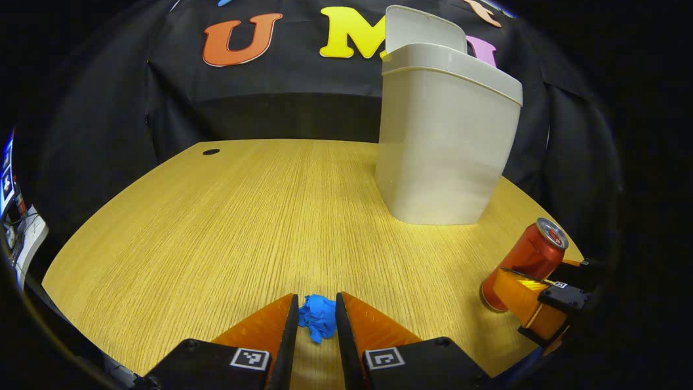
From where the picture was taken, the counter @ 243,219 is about 9.8 inches away.
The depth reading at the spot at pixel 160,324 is 3.8 inches.
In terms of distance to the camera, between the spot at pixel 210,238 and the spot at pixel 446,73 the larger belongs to the spot at pixel 210,238.
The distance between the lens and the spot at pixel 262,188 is 12.8 inches.
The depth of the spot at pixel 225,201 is 11.0 inches.
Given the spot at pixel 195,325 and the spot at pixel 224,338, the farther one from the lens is the spot at pixel 195,325.
